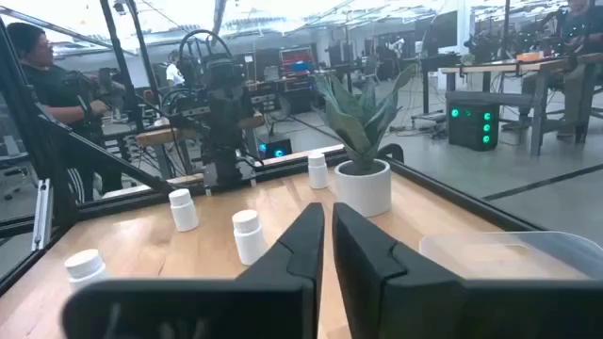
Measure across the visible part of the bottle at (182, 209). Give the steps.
True span: about 7.7 cm
Edges: (177, 189), (189, 230)
Span in pixels = sqrt((189 - 177)^2 + (230 - 189)^2) = 43 px
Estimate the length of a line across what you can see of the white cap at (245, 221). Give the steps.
True span: about 3.3 cm
Edges: (234, 224), (258, 218)
Span in pixels = sqrt((258 - 234)^2 + (224 - 218)^2) = 25 px
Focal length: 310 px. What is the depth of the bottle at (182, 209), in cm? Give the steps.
Depth = focal length * true span / span in pixels = 310 * 7.7 / 43 = 55.5 cm
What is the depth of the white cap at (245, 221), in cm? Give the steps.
Depth = focal length * true span / span in pixels = 310 * 3.3 / 25 = 40.9 cm
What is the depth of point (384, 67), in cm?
470.0
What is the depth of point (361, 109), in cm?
46.6
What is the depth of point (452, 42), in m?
4.107
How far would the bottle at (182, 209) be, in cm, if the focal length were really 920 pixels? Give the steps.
Depth = focal length * true span / span in pixels = 920 * 7.7 / 43 = 164.7 cm
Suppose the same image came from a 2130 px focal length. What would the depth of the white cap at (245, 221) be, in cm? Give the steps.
Depth = focal length * true span / span in pixels = 2130 * 3.3 / 25 = 281.2 cm
